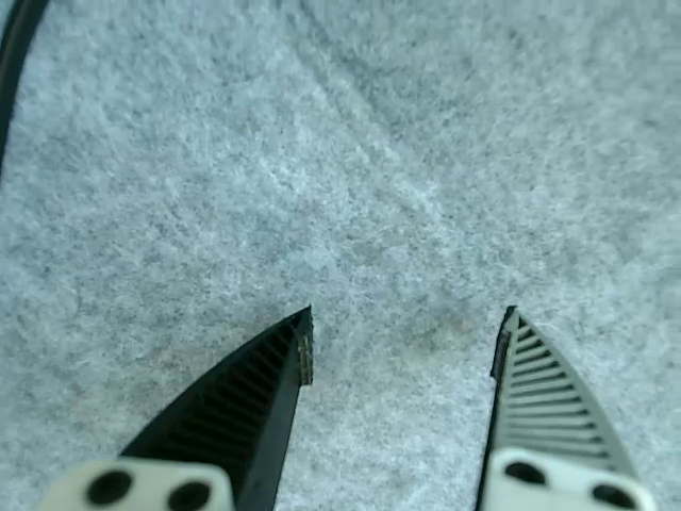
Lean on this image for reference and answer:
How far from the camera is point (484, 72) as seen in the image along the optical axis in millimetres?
105

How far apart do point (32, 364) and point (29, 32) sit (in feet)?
0.298

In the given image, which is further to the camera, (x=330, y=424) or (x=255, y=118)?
(x=330, y=424)

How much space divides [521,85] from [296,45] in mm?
50

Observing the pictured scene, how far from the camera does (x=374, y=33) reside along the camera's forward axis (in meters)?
0.101

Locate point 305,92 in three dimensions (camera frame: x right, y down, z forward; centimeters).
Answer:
(-0.8, -3.6, 10.6)

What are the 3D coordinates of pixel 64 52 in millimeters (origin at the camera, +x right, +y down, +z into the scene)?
(-59, -44, 103)

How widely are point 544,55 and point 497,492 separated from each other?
8.6cm

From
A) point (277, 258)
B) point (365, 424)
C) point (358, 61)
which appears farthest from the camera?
point (365, 424)

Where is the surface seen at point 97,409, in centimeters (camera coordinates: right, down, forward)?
(-7.4, 4.6, 14.7)

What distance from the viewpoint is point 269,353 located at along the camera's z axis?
0.111 meters

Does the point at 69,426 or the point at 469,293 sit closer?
the point at 469,293

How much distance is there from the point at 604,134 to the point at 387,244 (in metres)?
0.056

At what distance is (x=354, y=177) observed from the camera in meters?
0.115

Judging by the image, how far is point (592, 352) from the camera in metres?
0.136

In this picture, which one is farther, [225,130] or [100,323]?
[100,323]

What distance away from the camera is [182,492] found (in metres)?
0.072

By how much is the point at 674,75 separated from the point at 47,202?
14.8 cm

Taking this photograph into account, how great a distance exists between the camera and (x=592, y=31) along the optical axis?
101 millimetres

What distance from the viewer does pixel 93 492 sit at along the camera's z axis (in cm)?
7.0

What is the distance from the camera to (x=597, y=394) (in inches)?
5.64

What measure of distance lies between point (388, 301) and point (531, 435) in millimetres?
54

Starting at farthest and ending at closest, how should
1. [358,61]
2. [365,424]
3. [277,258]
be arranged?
1. [365,424]
2. [277,258]
3. [358,61]
